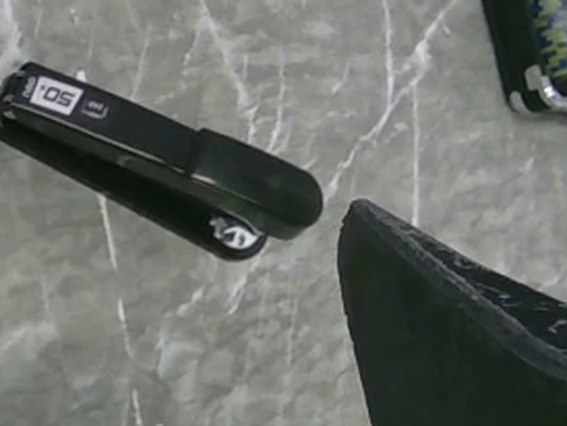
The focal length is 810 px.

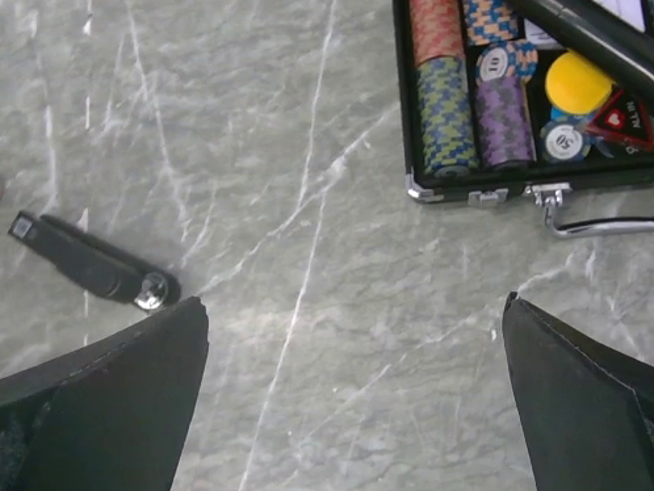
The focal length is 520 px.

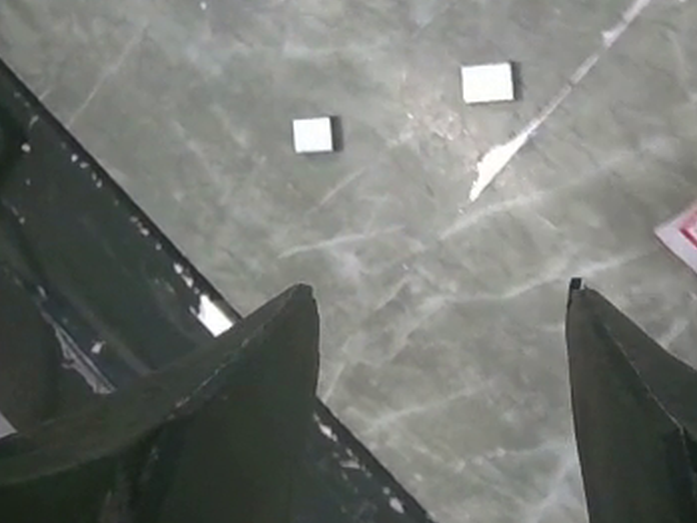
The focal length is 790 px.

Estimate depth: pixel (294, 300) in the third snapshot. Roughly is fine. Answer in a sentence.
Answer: The distance from the camera to pixel (294, 300) in the third snapshot is 14 centimetres.
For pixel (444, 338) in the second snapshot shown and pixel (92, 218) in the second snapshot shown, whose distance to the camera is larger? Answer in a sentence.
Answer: Looking at pixel (444, 338) in the second snapshot shown and pixel (92, 218) in the second snapshot shown, the one further back is pixel (92, 218) in the second snapshot shown.
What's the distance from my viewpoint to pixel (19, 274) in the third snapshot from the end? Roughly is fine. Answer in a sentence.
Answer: From the lens, pixel (19, 274) in the third snapshot from the end is about 35 centimetres away.
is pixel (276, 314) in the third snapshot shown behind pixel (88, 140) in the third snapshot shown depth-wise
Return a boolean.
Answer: False
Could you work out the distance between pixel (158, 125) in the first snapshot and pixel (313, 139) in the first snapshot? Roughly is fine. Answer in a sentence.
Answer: The Euclidean distance from pixel (158, 125) in the first snapshot to pixel (313, 139) in the first snapshot measures 13 centimetres.
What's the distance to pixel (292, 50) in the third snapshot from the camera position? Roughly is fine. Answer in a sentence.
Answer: Pixel (292, 50) in the third snapshot lies at roughly 29 centimetres from the camera.
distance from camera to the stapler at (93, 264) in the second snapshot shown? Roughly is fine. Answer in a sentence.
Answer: The estimated depth of the stapler at (93, 264) in the second snapshot shown from the camera is 39 centimetres.
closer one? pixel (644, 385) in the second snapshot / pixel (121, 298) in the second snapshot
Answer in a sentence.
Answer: Between pixel (121, 298) in the second snapshot and pixel (644, 385) in the second snapshot, the nearer to the camera turns out to be pixel (644, 385) in the second snapshot.
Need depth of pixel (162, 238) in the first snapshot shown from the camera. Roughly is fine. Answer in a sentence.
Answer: The distance from the camera to pixel (162, 238) in the first snapshot shown comes out to 40 centimetres.
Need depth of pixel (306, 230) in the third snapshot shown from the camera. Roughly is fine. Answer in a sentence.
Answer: The range from the camera to pixel (306, 230) in the third snapshot shown is 30 centimetres.
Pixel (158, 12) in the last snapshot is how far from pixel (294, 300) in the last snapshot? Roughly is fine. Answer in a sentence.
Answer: Measured point to point, pixel (294, 300) in the last snapshot and pixel (158, 12) in the last snapshot are 21 centimetres apart.
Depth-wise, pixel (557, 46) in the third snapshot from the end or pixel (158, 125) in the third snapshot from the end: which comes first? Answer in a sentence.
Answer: Looking at pixel (557, 46) in the third snapshot from the end and pixel (158, 125) in the third snapshot from the end, what sits nearer the lens is pixel (158, 125) in the third snapshot from the end.
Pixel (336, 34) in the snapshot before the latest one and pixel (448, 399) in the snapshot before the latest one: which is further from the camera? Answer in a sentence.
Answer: When pixel (336, 34) in the snapshot before the latest one and pixel (448, 399) in the snapshot before the latest one are compared by camera distance, the farther is pixel (336, 34) in the snapshot before the latest one.
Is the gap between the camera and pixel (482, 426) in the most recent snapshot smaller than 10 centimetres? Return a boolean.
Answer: False
